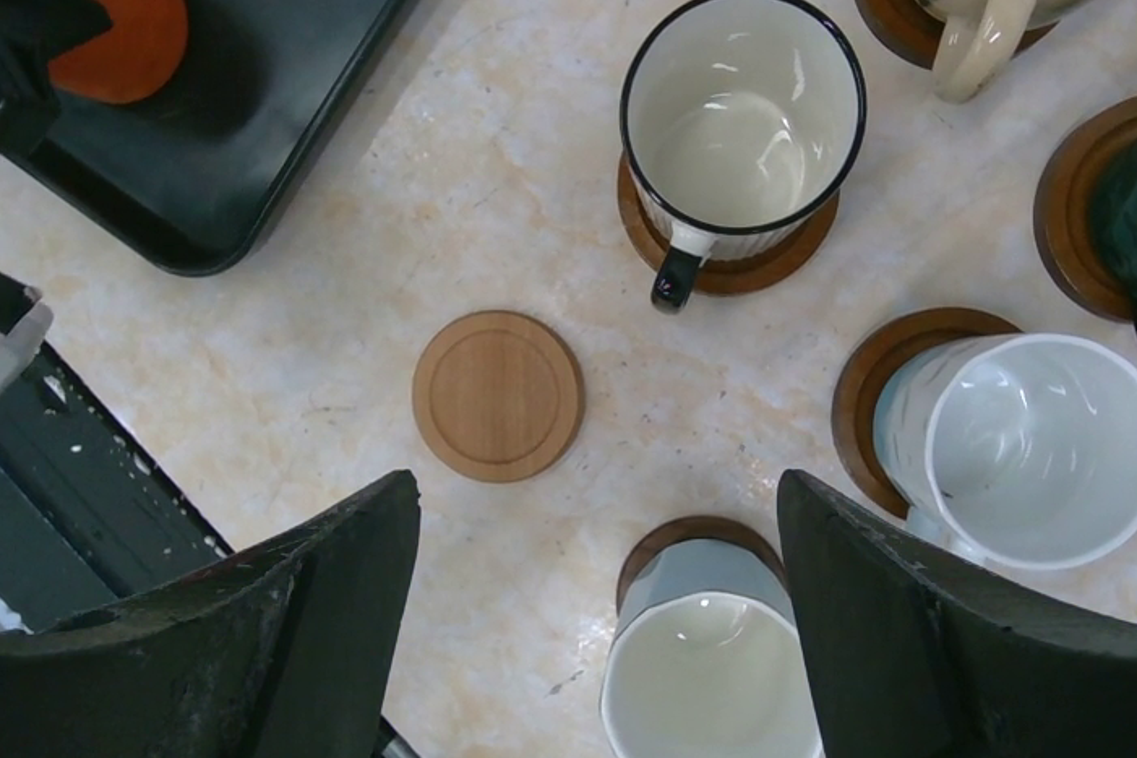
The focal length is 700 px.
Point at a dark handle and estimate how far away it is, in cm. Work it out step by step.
Position in the image: (670, 292)
Endpoints: (663, 312), (685, 252)
Apparent size = √((685 − 663)² + (312 − 252)²) = 64 px
Physical size ≈ 2.4 cm
Depth = focal length × physical size ÷ apparent size = 700 × 2.4 ÷ 64 = 26.2 cm
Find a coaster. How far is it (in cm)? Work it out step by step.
Position in the image: (498, 375)
Endpoints: (412, 397), (583, 397)
Apparent size = 583 − 412 = 171 px
Physical size ≈ 9.1 cm
Depth = focal length × physical size ÷ apparent size = 700 × 9.1 ÷ 171 = 37.3 cm
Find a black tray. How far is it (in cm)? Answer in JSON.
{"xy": [179, 164], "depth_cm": 38.0}
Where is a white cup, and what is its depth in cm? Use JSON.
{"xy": [1019, 419], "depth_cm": 34.6}
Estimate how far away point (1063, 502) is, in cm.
29.0
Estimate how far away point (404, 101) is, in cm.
36.9
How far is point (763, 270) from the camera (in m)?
0.35
